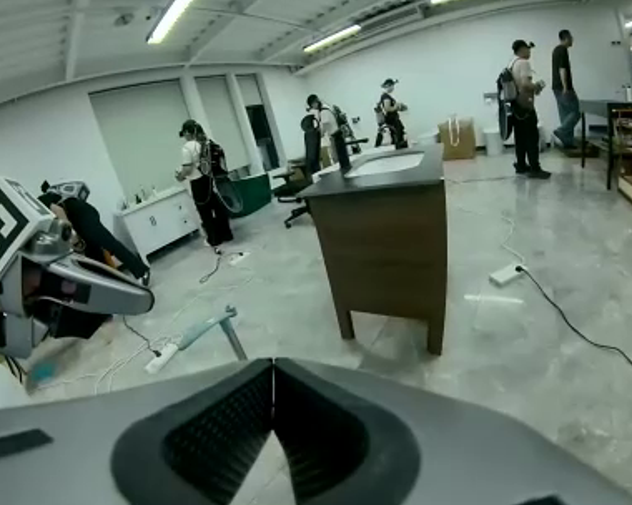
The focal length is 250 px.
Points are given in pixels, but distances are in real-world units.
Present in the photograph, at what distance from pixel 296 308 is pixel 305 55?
18.366ft

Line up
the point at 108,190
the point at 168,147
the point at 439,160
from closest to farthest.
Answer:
the point at 439,160 < the point at 108,190 < the point at 168,147

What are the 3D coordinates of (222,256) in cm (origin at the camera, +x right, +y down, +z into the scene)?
(-97.9, 5.2, 251.6)

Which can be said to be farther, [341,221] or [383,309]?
[383,309]

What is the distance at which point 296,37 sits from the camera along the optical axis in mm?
3505

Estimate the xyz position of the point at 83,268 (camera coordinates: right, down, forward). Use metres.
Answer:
(-0.230, 0.020, 0.191)

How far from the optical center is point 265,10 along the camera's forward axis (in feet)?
8.358

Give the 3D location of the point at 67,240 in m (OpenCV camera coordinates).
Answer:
(-0.264, -0.009, 0.193)

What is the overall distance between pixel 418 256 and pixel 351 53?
5.407 m

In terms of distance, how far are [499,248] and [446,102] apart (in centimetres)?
388.4

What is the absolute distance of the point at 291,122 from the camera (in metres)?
4.989

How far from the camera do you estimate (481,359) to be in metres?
0.923

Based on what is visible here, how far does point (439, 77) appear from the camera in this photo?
3.866 m

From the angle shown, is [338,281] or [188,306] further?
[188,306]

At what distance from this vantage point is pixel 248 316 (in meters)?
1.539

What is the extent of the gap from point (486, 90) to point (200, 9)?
4617 mm

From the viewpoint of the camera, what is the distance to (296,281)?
5.856ft

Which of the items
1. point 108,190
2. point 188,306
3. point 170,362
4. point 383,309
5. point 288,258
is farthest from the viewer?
point 108,190

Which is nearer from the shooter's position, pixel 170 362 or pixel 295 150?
pixel 170 362

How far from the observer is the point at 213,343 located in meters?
1.365

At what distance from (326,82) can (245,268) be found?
4.836 m

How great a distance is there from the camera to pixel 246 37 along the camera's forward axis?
3147 mm

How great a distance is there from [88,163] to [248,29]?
3058 millimetres
